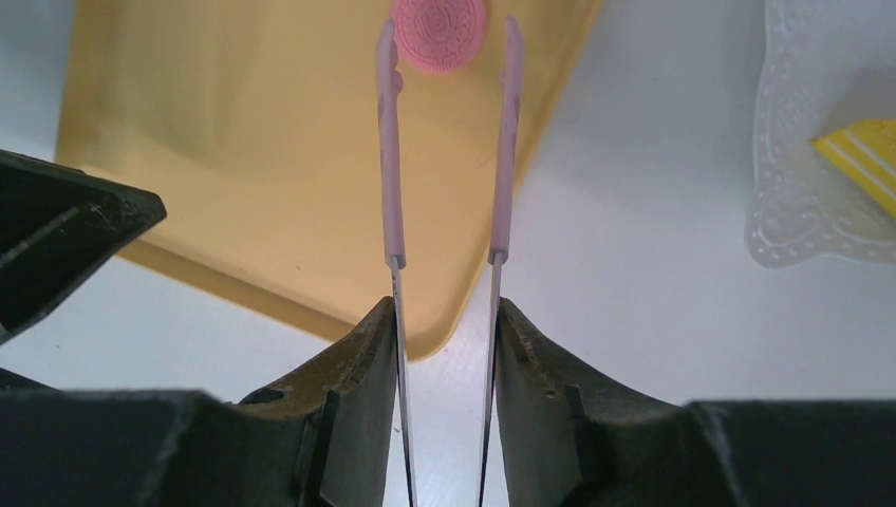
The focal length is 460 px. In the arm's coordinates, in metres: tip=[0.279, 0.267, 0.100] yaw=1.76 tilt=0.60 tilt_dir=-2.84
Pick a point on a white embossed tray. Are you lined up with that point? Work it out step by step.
White embossed tray: at (828, 71)
Going straight down, the gripper lands at: (461, 234)
Gap right in the image ≈ 0.164 m
Gap up in the image ≈ 0.081 m
Image right, in the arm's axes = (cos(yaw), sin(yaw)) = (cos(1.76), sin(1.76)) = (-0.188, 0.982)
Image up, in the arm's axes = (-sin(yaw), cos(yaw)) = (-0.982, -0.188)
Move = gap right * image right + gap up * image up = 0.164 * (-0.188, 0.982) + 0.081 * (-0.982, -0.188) = (-0.110, 0.146) m
Goal = tip + move = (0.279, 0.267) + (-0.110, 0.146) = (0.169, 0.413) m
Distance to move = sqrt((-0.110)^2 + 0.146^2) = 0.183 m
Lined up (within 0.02 m)? 0.183 >= 0.02, so no
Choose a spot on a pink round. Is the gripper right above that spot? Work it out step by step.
Pink round: at (440, 25)
Going straight down, the gripper lands at: (461, 234)
Gap right in the image ≈ -0.011 m
Gap up in the image ≈ 0.099 m
Image right, in the arm's axes = (cos(yaw), sin(yaw)) = (cos(1.76), sin(1.76)) = (-0.188, 0.982)
Image up, in the arm's axes = (-sin(yaw), cos(yaw)) = (-0.982, -0.188)
Move = gap right * image right + gap up * image up = -0.011 * (-0.188, 0.982) + 0.099 * (-0.982, -0.188) = (-0.095, -0.029) m
Goal = tip + move = (0.279, 0.267) + (-0.095, -0.029) = (0.184, 0.238) m
Distance to move = sqrt((-0.095)^2 + (-0.029)^2) = 0.099 m
Lined up (within 0.02 m)? 0.099 >= 0.02, so no
